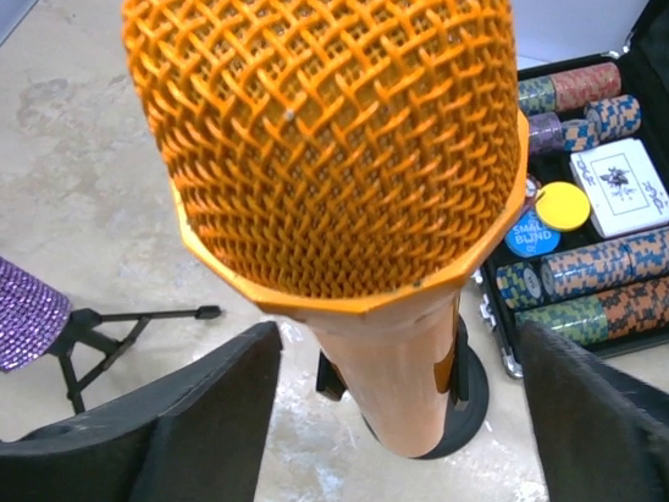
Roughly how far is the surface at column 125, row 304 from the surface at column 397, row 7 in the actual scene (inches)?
20.7in
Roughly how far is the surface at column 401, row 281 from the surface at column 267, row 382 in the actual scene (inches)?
3.1in
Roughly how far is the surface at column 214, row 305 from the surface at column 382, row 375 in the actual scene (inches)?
16.0in
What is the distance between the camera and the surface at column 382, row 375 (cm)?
11.3cm
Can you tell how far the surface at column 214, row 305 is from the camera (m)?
0.499m
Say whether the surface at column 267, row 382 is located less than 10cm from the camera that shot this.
no
